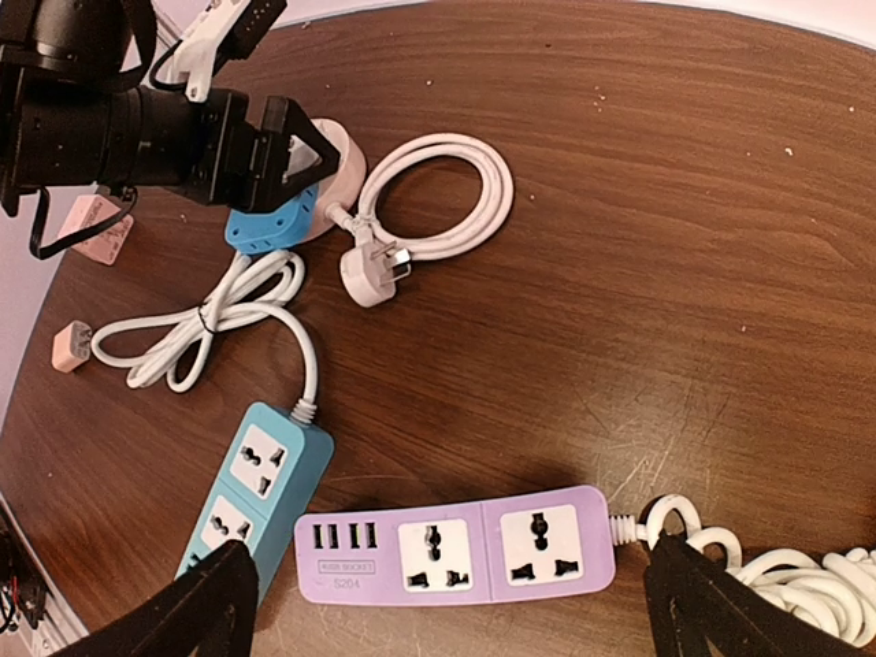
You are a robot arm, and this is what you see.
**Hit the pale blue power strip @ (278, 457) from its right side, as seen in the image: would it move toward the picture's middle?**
No

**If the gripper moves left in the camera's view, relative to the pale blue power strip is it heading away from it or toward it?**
Toward it

